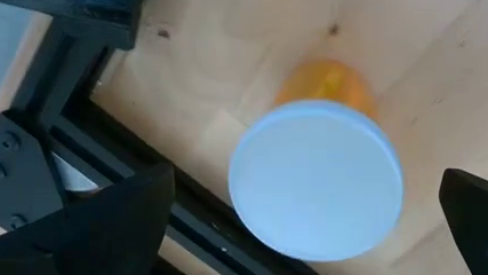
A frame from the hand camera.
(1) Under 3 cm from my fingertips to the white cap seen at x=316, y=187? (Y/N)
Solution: Y
